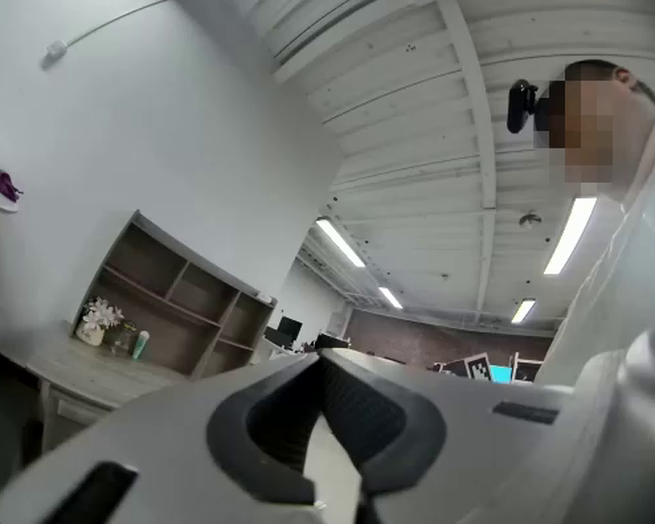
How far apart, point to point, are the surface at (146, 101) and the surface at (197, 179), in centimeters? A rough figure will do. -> 51 centimeters
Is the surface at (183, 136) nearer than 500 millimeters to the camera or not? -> no
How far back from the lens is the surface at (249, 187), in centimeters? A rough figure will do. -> 111 centimeters
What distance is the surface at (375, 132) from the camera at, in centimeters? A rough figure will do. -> 152 centimeters
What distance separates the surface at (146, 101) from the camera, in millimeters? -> 576 millimeters
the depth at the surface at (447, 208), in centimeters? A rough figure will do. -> 196 centimeters
